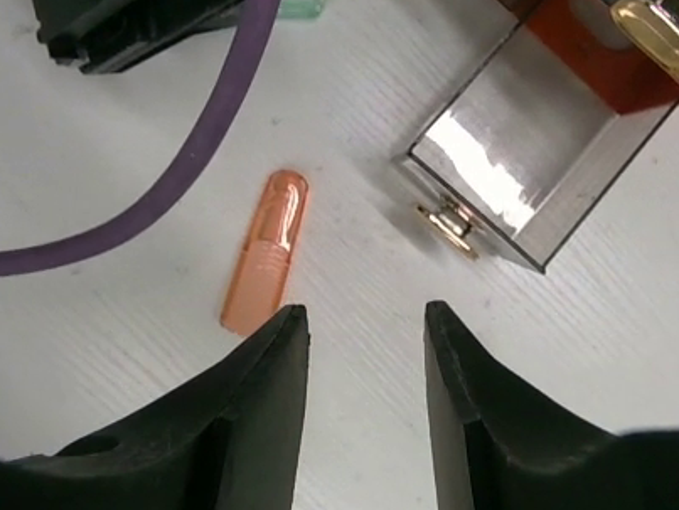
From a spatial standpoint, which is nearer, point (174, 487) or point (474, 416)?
point (174, 487)

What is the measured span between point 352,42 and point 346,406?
187 millimetres

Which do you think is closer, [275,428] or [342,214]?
[275,428]

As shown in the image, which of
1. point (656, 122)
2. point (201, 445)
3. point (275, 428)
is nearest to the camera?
point (201, 445)

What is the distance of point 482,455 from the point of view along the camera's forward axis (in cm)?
6.9

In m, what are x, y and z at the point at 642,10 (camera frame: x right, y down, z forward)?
(0.107, -0.086, 0.224)

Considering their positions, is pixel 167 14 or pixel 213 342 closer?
pixel 167 14

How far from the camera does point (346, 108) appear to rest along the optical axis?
1.110 ft

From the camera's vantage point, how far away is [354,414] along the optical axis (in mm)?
351

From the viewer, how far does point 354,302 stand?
13.63 inches

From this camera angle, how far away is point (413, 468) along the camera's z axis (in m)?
0.354

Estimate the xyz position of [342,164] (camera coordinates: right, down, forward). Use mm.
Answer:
(2, -47, 341)

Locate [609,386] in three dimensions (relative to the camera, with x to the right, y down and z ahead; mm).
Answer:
(147, 72, 356)

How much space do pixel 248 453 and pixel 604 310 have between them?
0.305 m

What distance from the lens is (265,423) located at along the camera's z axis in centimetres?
9.9

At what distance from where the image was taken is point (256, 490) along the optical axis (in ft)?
0.309

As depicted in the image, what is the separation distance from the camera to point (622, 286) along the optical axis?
0.352 meters

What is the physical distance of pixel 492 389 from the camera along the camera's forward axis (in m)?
0.093

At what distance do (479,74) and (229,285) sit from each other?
0.168 m

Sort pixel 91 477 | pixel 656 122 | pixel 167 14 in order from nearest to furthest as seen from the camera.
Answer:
pixel 91 477 → pixel 167 14 → pixel 656 122

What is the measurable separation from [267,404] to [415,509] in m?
0.285

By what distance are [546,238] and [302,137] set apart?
0.430ft

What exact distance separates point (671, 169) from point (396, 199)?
0.152 m
